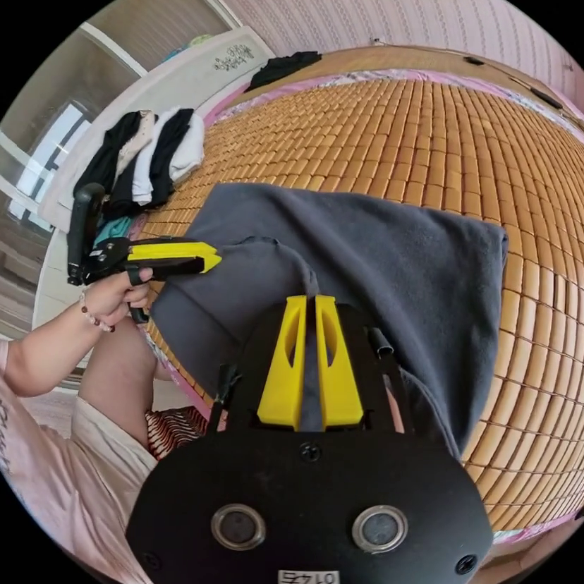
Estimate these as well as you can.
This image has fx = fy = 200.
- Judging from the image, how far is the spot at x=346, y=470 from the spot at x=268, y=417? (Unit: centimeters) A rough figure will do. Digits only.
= 3
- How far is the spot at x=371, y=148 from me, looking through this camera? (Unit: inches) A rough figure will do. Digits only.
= 10
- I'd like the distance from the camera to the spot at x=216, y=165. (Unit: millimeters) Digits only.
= 481
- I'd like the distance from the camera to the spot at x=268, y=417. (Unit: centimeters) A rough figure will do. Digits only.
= 6
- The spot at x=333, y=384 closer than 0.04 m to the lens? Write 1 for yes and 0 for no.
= 0
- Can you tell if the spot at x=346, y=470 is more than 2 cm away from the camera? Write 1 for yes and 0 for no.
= 1
